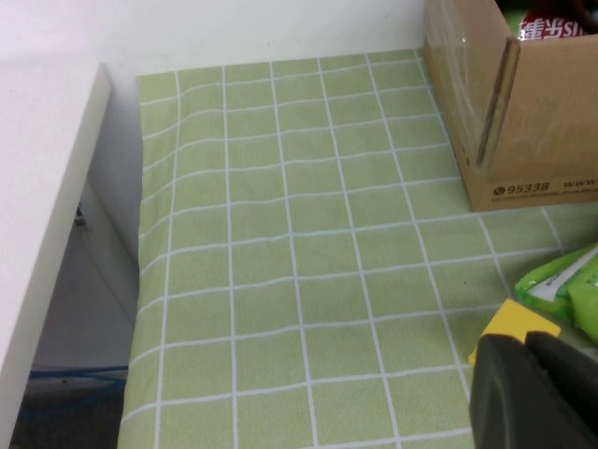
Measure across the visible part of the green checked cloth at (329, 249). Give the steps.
True size ≈ 33.9 cm
Endpoints: (139, 249), (563, 249)
Apparent size = 563 − 139 = 424 px
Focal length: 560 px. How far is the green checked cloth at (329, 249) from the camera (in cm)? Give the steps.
Depth = focal length × true size ÷ apparent size = 560 × 33.9 ÷ 424 = 44.8 cm
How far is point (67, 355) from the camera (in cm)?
110.4
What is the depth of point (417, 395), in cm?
36.3
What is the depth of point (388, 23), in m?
0.58
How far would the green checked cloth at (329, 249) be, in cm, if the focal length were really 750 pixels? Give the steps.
Depth = focal length × true size ÷ apparent size = 750 × 33.9 ÷ 424 = 60.0 cm
